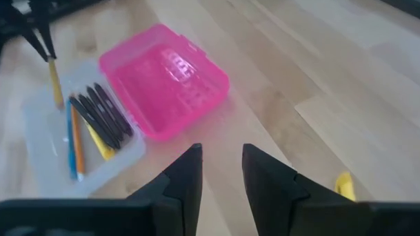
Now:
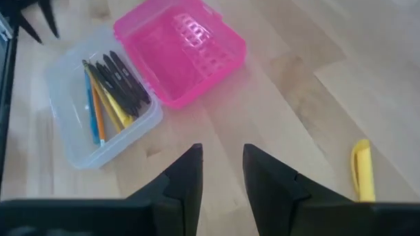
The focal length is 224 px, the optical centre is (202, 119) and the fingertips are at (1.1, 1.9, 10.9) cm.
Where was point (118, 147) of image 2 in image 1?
[98, 181]
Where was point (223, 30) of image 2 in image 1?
[206, 66]
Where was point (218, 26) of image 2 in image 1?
[202, 62]
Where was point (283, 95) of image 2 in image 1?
[266, 128]
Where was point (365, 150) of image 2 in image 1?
[347, 183]
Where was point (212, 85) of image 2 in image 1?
[197, 118]
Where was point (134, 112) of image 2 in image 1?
[115, 144]
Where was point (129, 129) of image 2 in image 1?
[109, 162]
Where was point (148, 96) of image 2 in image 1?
[131, 129]
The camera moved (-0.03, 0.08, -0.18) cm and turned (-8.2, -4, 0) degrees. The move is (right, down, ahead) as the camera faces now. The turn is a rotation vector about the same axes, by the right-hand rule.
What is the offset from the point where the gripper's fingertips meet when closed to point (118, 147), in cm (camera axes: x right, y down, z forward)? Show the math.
Match in image 1: (98, 181)
Lens distortion: small
Without the rotation = (98, 181) rotated by (8.2, 4, 0) degrees = (119, 146)
Disparity in x = 119 - 118 = 1 px, too small to triangulate
Depth ≈ 28.1 cm
Right of the camera = (x - centre x) × depth / focal length = (118 - 202) × 28.1 / 224 = -10.5 cm
Down from the camera = (y - centre y) × depth / focal length = (147 - 119) × 28.1 / 224 = 3.5 cm
From the fingertips = (right, down, depth) - fingertips = (-10.5, 3.5, 28.1) - (1.1, 1.9, 10.9) = (-11.6, 1.6, 17.2) cm
Between the fingers? no
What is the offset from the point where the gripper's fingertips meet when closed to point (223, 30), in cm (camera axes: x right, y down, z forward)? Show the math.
Match in image 1: (206, 66)
Lens distortion: small
Without the rotation = (206, 66) rotated by (8.2, 4, 0) degrees = (222, 30)
Disparity in x = 222 - 223 = -1 px, too small to triangulate
Depth ≈ 31.4 cm
Right of the camera = (x - centre x) × depth / focal length = (223 - 202) × 31.4 / 224 = 2.9 cm
Down from the camera = (y - centre y) × depth / focal length = (30 - 119) × 31.4 / 224 = -12.5 cm
From the fingertips = (right, down, depth) - fingertips = (2.9, -12.5, 31.4) - (1.1, 1.9, 10.9) = (1.8, -14.4, 20.5) cm
Between the fingers? no
